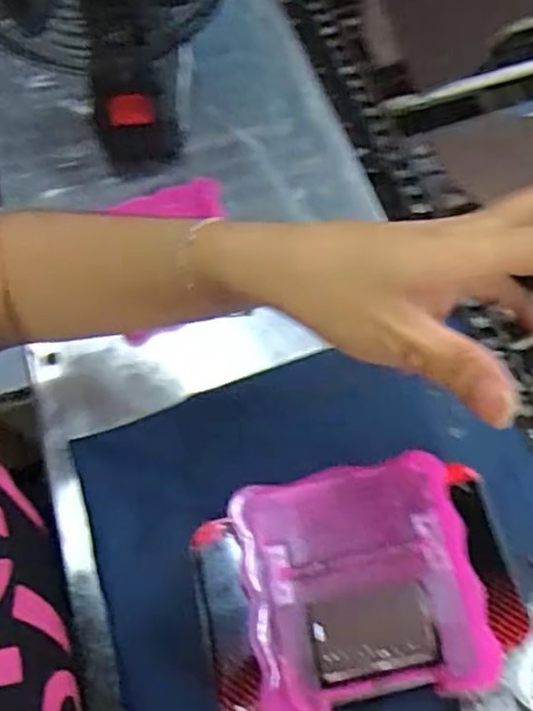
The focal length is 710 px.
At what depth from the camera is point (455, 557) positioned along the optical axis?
33.7 centimetres

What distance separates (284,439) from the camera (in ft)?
1.603

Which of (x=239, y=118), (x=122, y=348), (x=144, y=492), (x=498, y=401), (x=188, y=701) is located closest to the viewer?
(x=498, y=401)

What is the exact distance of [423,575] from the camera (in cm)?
33.3

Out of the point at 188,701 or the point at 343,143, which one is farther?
the point at 343,143

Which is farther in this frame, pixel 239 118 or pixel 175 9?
pixel 239 118

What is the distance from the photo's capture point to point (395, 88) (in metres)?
0.636

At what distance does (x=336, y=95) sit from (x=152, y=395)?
334 millimetres

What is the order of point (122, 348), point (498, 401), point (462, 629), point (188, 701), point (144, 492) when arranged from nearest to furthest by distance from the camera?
point (498, 401), point (462, 629), point (188, 701), point (144, 492), point (122, 348)

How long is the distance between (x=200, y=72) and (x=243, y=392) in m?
0.319

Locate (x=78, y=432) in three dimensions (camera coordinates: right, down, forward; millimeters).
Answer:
(-131, 53, 500)

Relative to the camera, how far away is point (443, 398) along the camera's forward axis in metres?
0.486

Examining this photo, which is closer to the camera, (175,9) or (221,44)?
(175,9)

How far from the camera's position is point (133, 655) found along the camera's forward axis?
45.2cm

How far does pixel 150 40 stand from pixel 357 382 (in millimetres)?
284

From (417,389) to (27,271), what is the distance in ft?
0.871

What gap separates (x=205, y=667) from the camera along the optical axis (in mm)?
445

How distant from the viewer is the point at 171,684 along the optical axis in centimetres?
44.5

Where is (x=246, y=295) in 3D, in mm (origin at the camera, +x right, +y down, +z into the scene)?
(-8, -25, 293)

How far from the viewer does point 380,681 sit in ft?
1.055

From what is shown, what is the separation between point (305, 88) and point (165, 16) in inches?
7.71

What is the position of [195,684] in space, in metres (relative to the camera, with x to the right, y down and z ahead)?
(-0.043, 0.199, 0.443)

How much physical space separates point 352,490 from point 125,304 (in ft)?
0.476
